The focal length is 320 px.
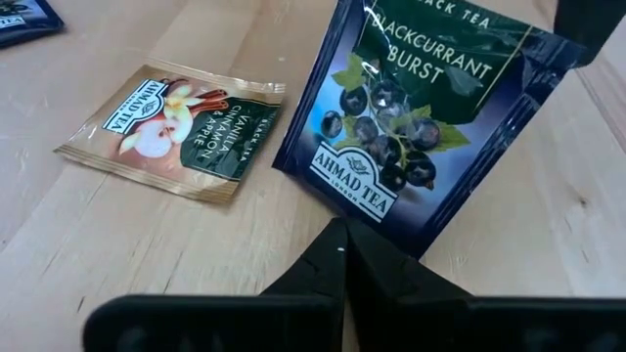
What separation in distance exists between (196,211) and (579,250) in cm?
12.3

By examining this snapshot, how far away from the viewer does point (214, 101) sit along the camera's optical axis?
5.15 inches

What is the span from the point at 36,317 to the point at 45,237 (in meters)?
0.025

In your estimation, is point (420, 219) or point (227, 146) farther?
point (227, 146)

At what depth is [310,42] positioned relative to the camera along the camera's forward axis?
156mm

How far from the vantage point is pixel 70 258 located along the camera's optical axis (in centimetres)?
9.4

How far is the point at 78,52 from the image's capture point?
15.0 cm

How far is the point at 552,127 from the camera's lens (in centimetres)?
12.8

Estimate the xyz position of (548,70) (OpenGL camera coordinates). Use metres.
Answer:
(0.054, 0.025, -0.073)

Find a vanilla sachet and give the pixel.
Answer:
(176, 127)

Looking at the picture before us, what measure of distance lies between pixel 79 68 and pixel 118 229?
91 millimetres

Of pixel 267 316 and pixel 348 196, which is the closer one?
pixel 267 316

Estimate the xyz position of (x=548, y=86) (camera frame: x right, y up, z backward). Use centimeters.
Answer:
(5.4, 2.2, -7.3)

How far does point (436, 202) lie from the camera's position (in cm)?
8.9

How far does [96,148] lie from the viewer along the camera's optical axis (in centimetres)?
11.7

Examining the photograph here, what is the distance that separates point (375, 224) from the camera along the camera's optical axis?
9.9 centimetres

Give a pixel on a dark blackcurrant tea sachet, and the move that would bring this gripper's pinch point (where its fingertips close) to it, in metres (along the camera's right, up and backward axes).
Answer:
(411, 127), offset (0.017, 0.034, 0.019)

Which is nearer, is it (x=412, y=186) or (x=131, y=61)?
(x=412, y=186)

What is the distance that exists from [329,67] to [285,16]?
87 millimetres
